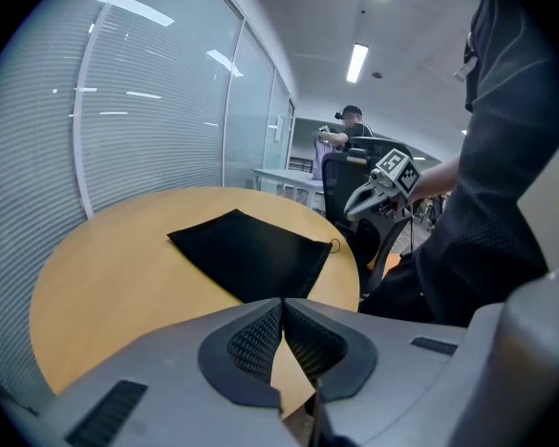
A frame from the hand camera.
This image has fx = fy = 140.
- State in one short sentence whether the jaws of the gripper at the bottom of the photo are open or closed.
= The gripper's jaws look closed, with their tips together.
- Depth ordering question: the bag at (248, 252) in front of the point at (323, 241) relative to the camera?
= Yes.
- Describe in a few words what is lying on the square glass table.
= The table is round and wood-coloured; a flat black item lies on it.
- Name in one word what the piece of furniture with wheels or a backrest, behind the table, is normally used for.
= Sitting
